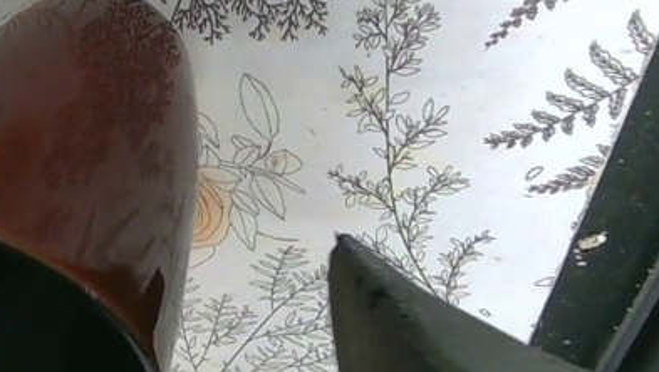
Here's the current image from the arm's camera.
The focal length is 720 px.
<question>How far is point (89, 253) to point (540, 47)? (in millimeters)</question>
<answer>Around 111 mm.</answer>
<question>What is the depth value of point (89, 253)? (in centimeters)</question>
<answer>Point (89, 253) sits about 9.8 cm away.</answer>
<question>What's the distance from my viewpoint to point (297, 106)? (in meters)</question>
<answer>Looks like 0.179 m.</answer>
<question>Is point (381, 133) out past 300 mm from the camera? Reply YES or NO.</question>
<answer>NO.</answer>
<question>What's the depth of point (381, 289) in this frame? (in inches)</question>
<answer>Roughly 4.3 in from the viewpoint.</answer>
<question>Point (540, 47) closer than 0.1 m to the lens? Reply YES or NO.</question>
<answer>NO.</answer>
